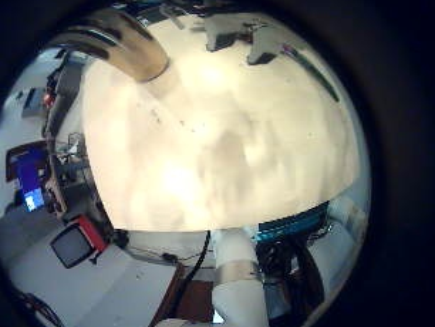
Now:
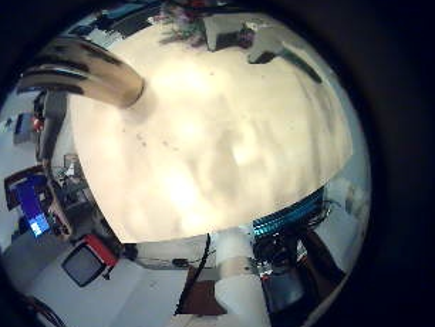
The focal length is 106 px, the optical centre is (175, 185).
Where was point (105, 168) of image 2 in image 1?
[111, 145]
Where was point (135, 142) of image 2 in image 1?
[148, 120]
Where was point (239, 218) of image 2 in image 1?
[244, 218]
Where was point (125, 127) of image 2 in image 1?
[141, 102]
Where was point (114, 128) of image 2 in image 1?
[128, 104]
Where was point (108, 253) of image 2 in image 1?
[99, 238]
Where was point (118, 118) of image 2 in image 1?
[135, 94]
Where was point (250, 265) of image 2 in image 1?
[255, 270]
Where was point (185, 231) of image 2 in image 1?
[186, 224]
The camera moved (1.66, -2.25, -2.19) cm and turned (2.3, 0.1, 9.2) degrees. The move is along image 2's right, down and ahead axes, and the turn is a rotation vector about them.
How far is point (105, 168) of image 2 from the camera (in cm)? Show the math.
Same point in image 1: (111, 145)
Lens distortion: too large to triangulate
Estimated depth ≈ 29.6 cm
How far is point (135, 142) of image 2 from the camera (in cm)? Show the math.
Same point in image 1: (148, 120)
Lens distortion: too large to triangulate
Estimated depth ≈ 24.7 cm
